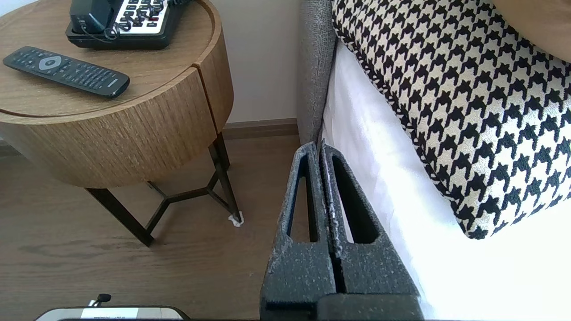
**Question:** Depth comparison between the spot at (218,120) and the spot at (434,214): which is farther?
**Answer:** the spot at (218,120)

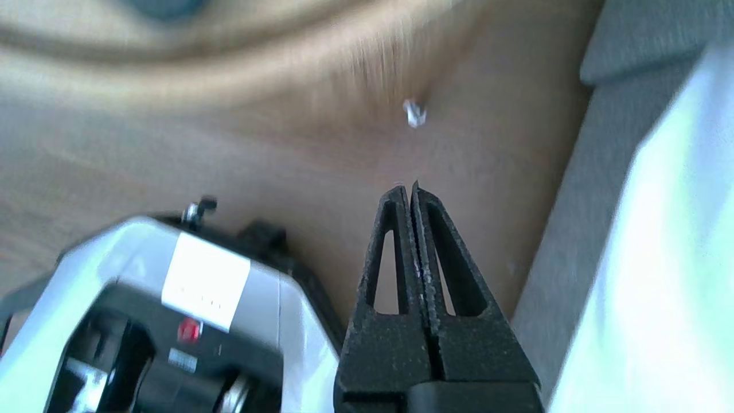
**Question:** Depth comparison between the spot at (601,332) and the spot at (131,335): which is farther?
**Answer:** the spot at (131,335)

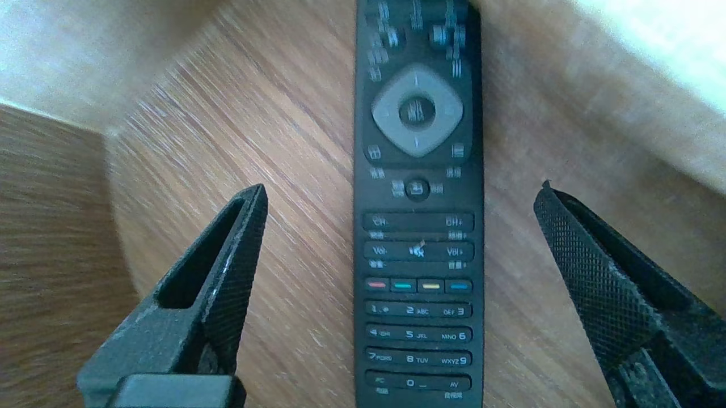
**Question:** Depth comparison between the spot at (476,32) and the spot at (150,110): which is farther?
**Answer:** the spot at (150,110)

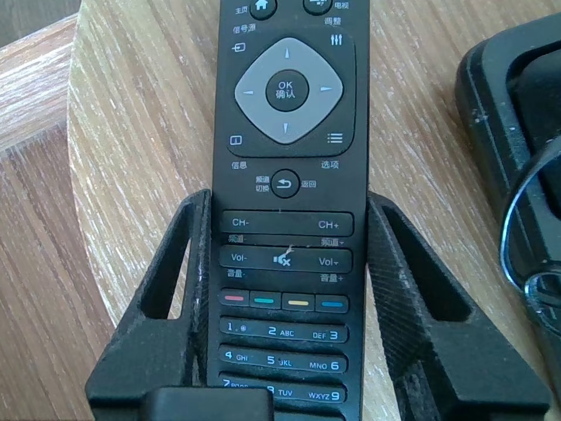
**Question:** Depth comparison between the spot at (253,269) and the spot at (15,281): which is farther?
**Answer:** the spot at (15,281)

